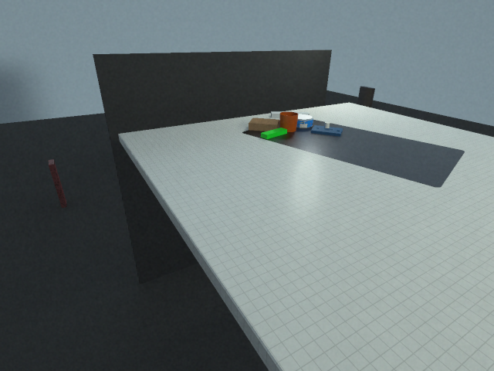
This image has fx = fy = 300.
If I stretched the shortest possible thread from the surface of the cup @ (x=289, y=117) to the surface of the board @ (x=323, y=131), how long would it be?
Around 2 inches.

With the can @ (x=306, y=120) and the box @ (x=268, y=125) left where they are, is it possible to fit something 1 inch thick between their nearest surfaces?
Yes.

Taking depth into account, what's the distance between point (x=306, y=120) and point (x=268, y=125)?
Around 6 inches.

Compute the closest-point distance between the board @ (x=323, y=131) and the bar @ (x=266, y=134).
Around 3 inches.

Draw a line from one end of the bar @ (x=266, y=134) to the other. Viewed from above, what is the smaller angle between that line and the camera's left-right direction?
Around 42°.

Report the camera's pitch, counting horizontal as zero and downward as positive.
Around 27°.

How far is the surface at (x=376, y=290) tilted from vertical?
Around 90°.

